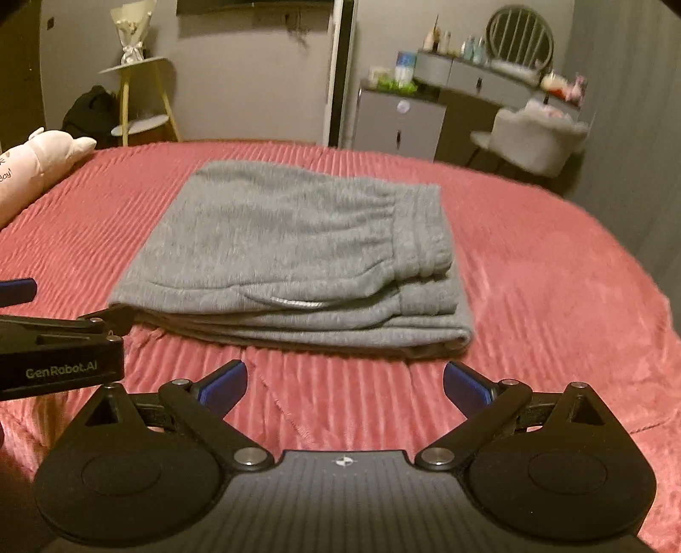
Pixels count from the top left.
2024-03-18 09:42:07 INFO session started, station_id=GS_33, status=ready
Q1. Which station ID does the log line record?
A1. The log line records the station ID GS_33.

Q2. Kindly provide the distance between the spot at (462,243) and the spot at (481,86). Measure in cm.
A2. Looks like 129.8 centimetres.

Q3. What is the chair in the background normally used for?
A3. Sitting on

Q4. i need the depth for the spot at (277,331)
Measure in cm.
A4. Its depth is about 26.5 centimetres.

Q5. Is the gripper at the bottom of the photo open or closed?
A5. Open

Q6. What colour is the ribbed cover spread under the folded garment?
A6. The ribbed cover is a pinkish red.

